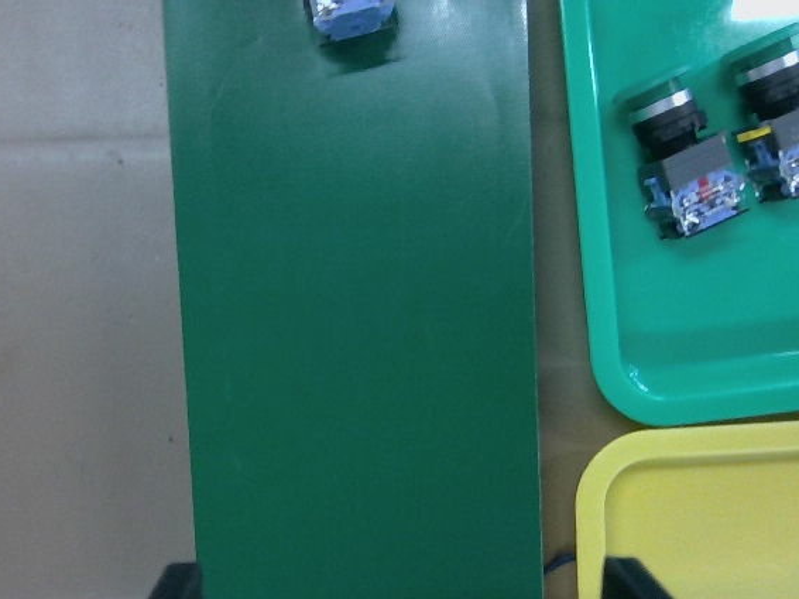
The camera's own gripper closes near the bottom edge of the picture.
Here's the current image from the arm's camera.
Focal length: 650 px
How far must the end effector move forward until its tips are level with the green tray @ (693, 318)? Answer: Still 18.9 cm.
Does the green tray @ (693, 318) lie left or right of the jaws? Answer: Pretty sure it's right.
